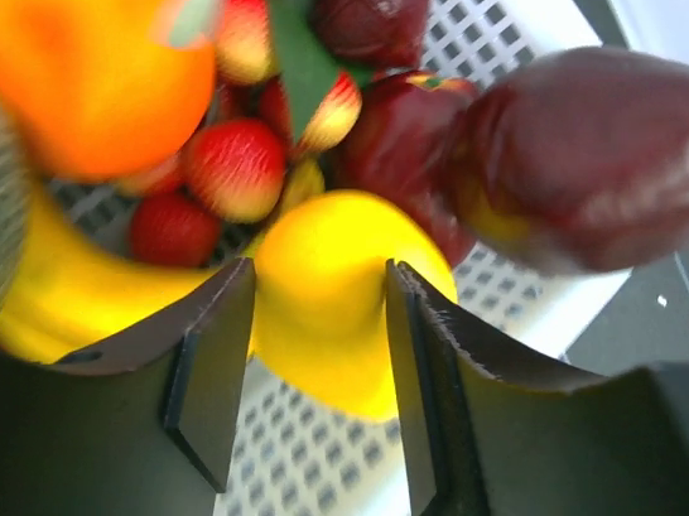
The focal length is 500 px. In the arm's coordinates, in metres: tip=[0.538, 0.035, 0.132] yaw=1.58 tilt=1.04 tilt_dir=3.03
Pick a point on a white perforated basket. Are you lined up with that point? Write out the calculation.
White perforated basket: pixel (304, 459)
Where the gripper would land if it went straight down: (318, 272)
Error right in the image ≈ 0.001 m
Error up in the image ≈ -0.064 m
Image right, in the arm's axes = (cos(yaw), sin(yaw)) = (cos(1.58), sin(1.58)) = (-0.009, 1.000)
Image up, in the arm's axes = (-sin(yaw), cos(yaw)) = (-1.000, -0.009)
Move = error right * image right + error up * image up = 0.001 * (-0.009, 1.000) + (-0.064) * (-1.000, -0.009) = (0.064, 0.002) m
New position = tip + move = (0.538, 0.035) + (0.064, 0.002) = (0.602, 0.037) m
Length of the move = sqrt(0.064^2 + 0.002^2) = 0.064 m
Lined up (within 0.02 m)? 0.064 >= 0.02, so no
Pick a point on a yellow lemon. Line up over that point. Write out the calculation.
Yellow lemon: pixel (321, 326)
Where the gripper would land if it went straight down: (318, 272)
Error right in the image ≈ 0.001 m
Error up in the image ≈ -0.016 m
Image right, in the arm's axes = (cos(yaw), sin(yaw)) = (cos(1.58), sin(1.58)) = (-0.009, 1.000)
Image up, in the arm's axes = (-sin(yaw), cos(yaw)) = (-1.000, -0.009)
Move = error right * image right + error up * image up = 0.001 * (-0.009, 1.000) + (-0.016) * (-1.000, -0.009) = (0.016, 0.001) m
New position = tip + move = (0.538, 0.035) + (0.016, 0.001) = (0.554, 0.036) m
Length of the move = sqrt(0.016^2 + 0.001^2) = 0.016 m
Lined up already (within 0.02 m)? 0.016 < 0.02, so yes
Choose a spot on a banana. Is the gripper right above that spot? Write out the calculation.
Banana: pixel (75, 294)
Where the gripper would land if it went straight down: (318, 272)
Error right in the image ≈ -0.076 m
Error up in the image ≈ -0.007 m
Image right, in the arm's axes = (cos(yaw), sin(yaw)) = (cos(1.58), sin(1.58)) = (-0.009, 1.000)
Image up, in the arm's axes = (-sin(yaw), cos(yaw)) = (-1.000, -0.009)
Move = error right * image right + error up * image up = -0.076 * (-0.009, 1.000) + (-0.007) * (-1.000, -0.009) = (0.008, -0.076) m
New position = tip + move = (0.538, 0.035) + (0.008, -0.076) = (0.546, -0.041) m
Length of the move = sqrt(0.008^2 + (-0.076)^2) = 0.076 m
Lined up (within 0.02 m)? 0.076 >= 0.02, so no
